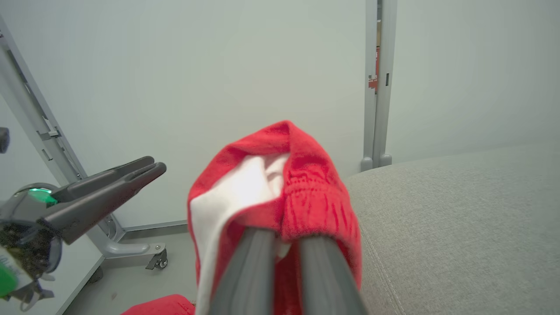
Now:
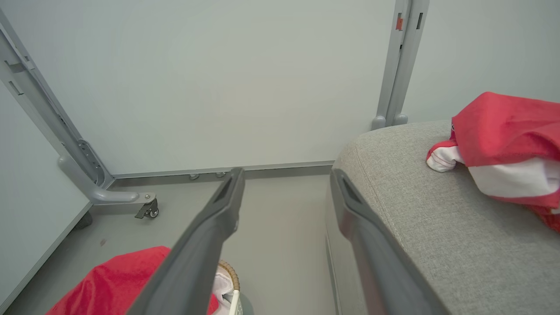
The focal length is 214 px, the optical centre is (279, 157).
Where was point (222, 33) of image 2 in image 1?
[226, 101]
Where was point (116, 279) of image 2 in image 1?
out of view
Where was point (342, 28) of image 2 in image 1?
[324, 90]
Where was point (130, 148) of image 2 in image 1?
[142, 201]
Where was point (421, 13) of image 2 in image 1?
[387, 73]
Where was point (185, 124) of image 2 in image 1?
[193, 177]
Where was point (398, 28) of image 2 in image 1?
[370, 86]
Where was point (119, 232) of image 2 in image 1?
[129, 285]
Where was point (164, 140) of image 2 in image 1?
[174, 192]
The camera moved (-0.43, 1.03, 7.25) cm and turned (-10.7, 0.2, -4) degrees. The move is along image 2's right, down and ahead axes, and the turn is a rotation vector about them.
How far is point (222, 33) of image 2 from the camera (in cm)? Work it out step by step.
Same point in image 1: (226, 101)
Lens distortion: small
With the camera's turn undone = (226, 101) rotated by (10.7, -0.2, 4) degrees = (227, 52)
Parallax in y = 52 - 33 = 19 px
Pixels from centre = 52 - 157 = -105 px
Depth = (focal length · move down - pixels from centre · move ahead) / parallax = (214 · 1.03 - (-105) · 7.25) / 19 = (220.42 - (-761.25)) / 19 = 981.67 / 19 = 51.7 cm
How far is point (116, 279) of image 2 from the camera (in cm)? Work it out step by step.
Same point in image 1: out of view, so can't triangulate
Estimated depth ≈ 39.1 cm
